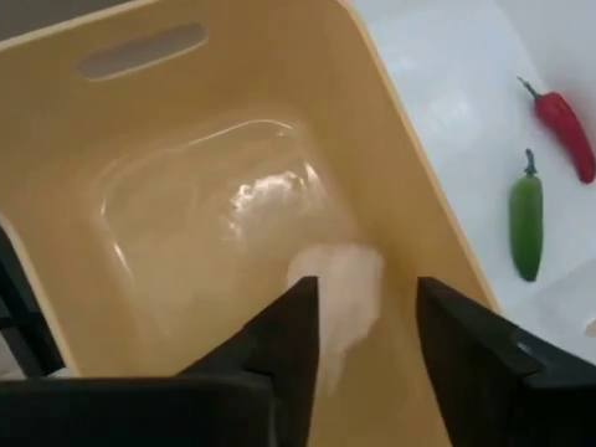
From the camera, pixel (154,188) is more distant than the yellow basket seen at (16,75) by 0.067 m.
From the viewpoint of this photo, pixel (306,323) is 0.081 m away.
Pixel (180,101) appears at a camera distance of 0.183 m.
Depth-wise, of pixel (219,32) and pixel (431,54), the nearer is pixel (219,32).
From where the picture was taken, pixel (109,343) is about 0.172 m away.
From where the picture was taken, pixel (5,45) is about 0.127 m away.
The distance of the yellow basket seen at (16,75) from pixel (154,188) is about 0.076 m.
The distance from pixel (306,323) to pixel (219,32) is 0.122 m.
